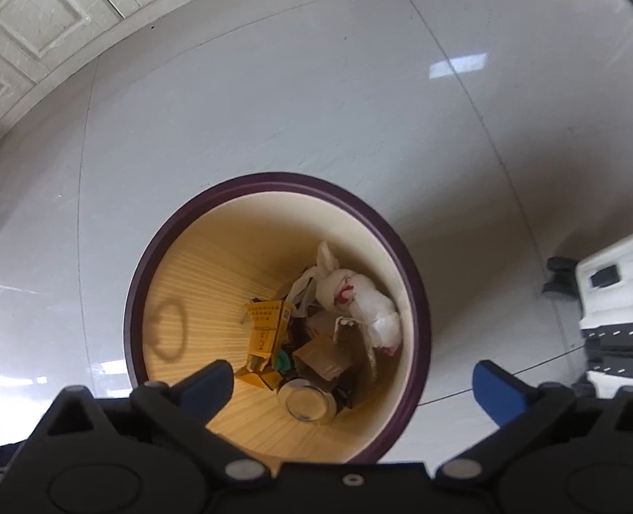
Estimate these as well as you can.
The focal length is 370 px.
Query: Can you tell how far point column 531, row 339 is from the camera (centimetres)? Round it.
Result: 43
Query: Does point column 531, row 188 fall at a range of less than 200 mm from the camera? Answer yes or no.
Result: no
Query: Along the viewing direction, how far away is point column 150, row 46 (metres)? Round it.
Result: 0.75
